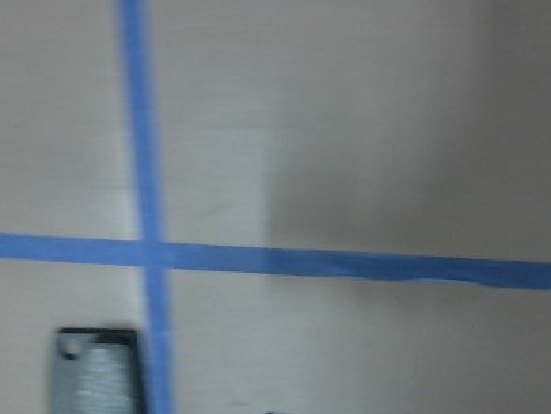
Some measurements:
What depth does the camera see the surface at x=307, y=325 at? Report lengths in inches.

9.2 inches

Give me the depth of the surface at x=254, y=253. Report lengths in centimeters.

23.0 centimeters

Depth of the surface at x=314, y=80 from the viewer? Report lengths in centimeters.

21.5 centimeters

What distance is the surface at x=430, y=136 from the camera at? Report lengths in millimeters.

214 millimeters

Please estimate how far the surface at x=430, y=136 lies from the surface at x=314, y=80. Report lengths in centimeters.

4.4 centimeters

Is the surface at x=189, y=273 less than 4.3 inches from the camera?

No

